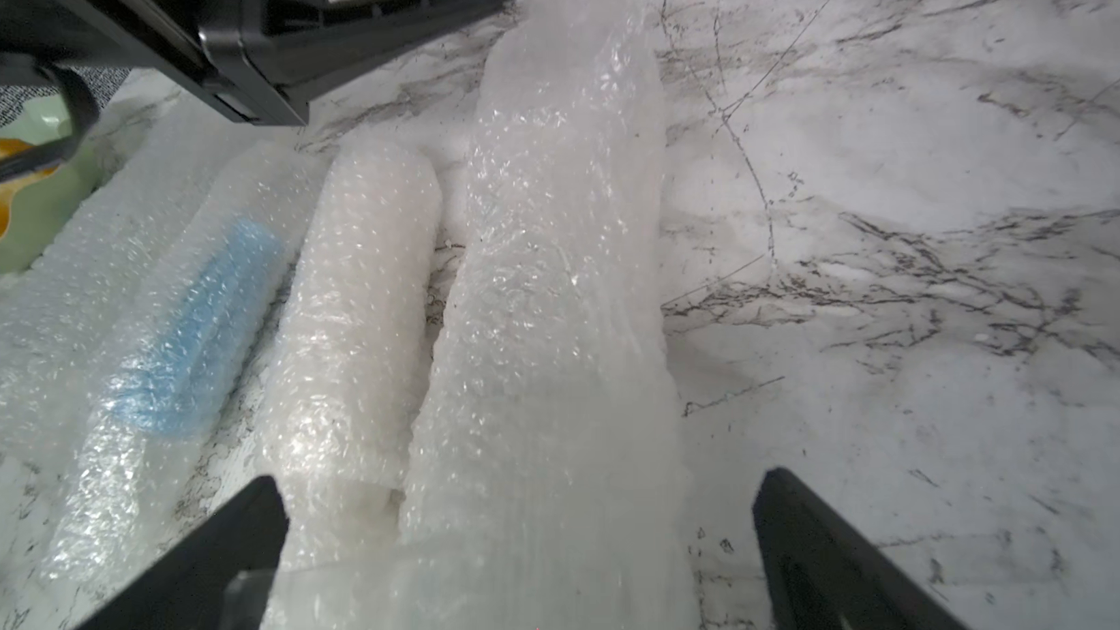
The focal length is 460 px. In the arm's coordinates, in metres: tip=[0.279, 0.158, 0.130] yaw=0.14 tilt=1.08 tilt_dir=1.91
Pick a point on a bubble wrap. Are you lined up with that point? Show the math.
Bubble wrap: pixel (163, 369)
Spot straight below the gripper: (612, 541)
Error right in the image: about -0.227 m
Error up in the image: about 0.075 m
Image right, in the arm's axes = (cos(yaw), sin(yaw)) = (cos(0.14), sin(0.14)) = (0.990, 0.140)
Image up, in the arm's axes = (-sin(yaw), cos(yaw)) = (-0.140, 0.990)
Move = error right * image right + error up * image up = -0.227 * (0.990, 0.140) + 0.075 * (-0.140, 0.990) = (-0.235, 0.042) m
Target = tip + move = (0.279, 0.158) + (-0.235, 0.042) = (0.044, 0.200) m
Distance to move = sqrt((-0.235)^2 + 0.042^2) = 0.239 m
Lined up (within 0.02 m)? 0.239 >= 0.02, so no
